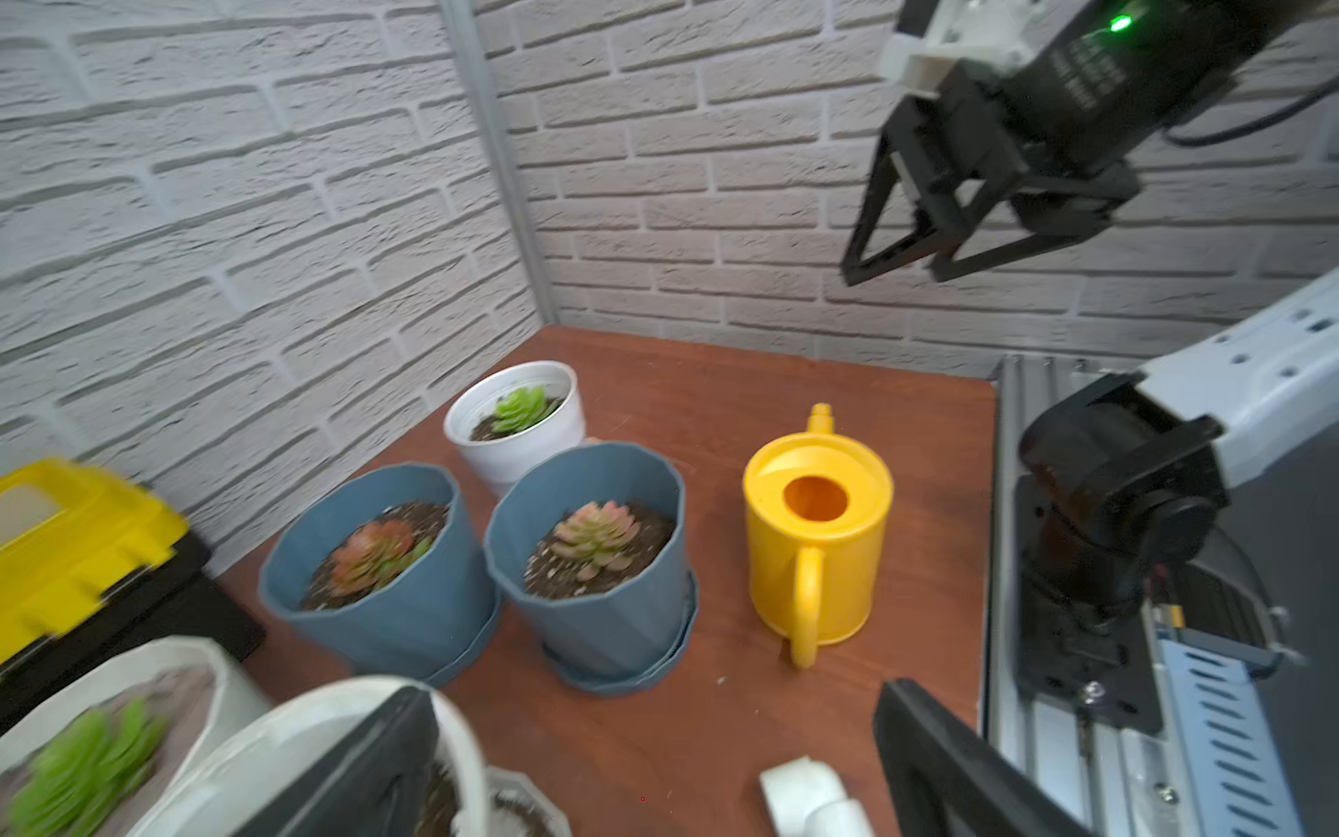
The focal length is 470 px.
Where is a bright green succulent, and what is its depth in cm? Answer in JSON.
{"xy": [523, 408], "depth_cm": 46.9}
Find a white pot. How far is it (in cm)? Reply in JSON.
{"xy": [499, 460], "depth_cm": 42.9}
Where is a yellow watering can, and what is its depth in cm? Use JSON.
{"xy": [816, 480], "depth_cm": 32.4}
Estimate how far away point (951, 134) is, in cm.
24.0
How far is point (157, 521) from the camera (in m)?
0.354
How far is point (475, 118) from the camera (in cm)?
74.0
